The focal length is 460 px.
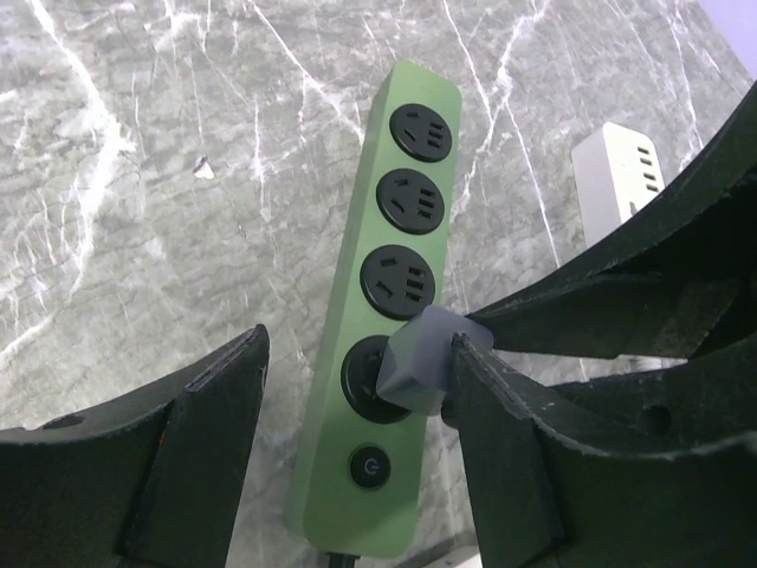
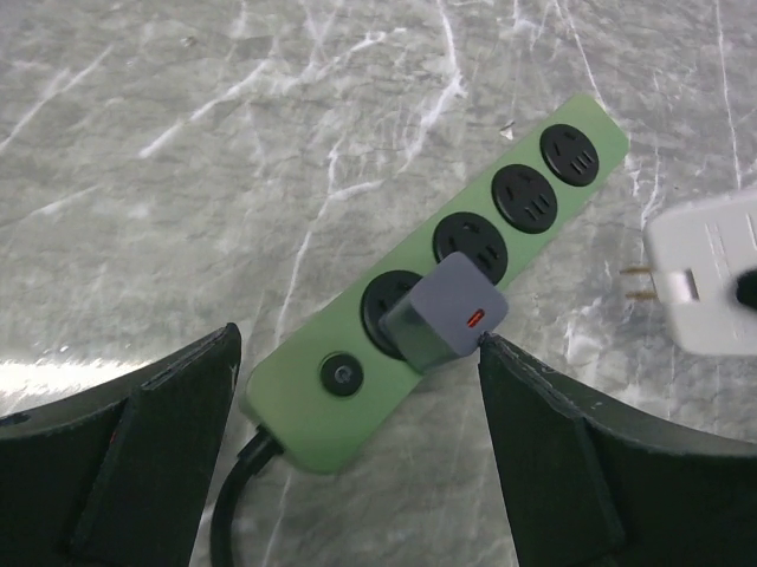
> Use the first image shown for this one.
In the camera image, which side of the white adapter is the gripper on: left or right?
left
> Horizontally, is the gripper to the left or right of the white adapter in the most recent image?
left
